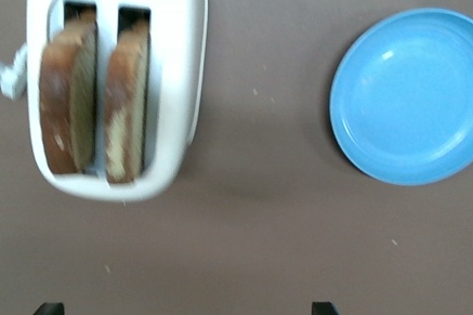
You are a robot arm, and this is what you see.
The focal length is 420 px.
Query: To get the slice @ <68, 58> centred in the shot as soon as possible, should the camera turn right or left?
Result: Left
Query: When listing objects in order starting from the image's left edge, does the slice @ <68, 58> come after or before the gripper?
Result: Before
